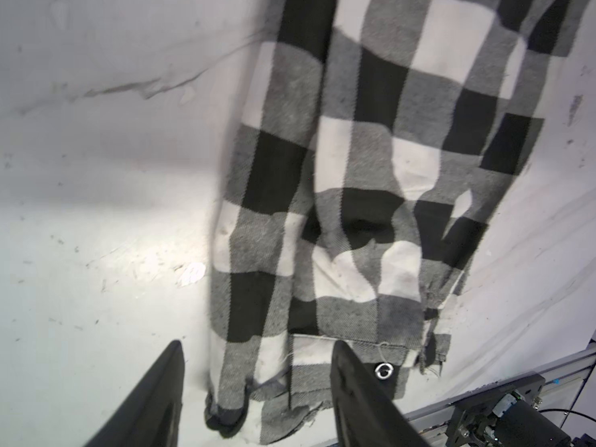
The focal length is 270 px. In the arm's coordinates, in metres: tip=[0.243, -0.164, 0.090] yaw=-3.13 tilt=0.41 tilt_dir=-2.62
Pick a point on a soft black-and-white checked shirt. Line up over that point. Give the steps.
Soft black-and-white checked shirt: pixel (409, 61)
Spot straight below the gripper: (219, 270)
Error right in the image: about 0.109 m
Error up in the image: about 0.104 m
Image right, in the arm's axes = (cos(yaw), sin(yaw)) = (cos(-3.13), sin(-3.13)) = (-1.000, -0.012)
Image up, in the arm's axes = (-sin(yaw), cos(yaw)) = (0.012, -1.000)
Move = error right * image right + error up * image up = 0.109 * (-1.000, -0.012) + 0.104 * (0.012, -1.000) = (-0.108, -0.105) m
Target = tip + move = (0.243, -0.164) + (-0.108, -0.105) = (0.135, -0.269) m
Length of the move = sqrt((-0.108)^2 + (-0.105)^2) = 0.151 m
Lined up to begin with (within 0.02 m)? 0.151 >= 0.02, so no
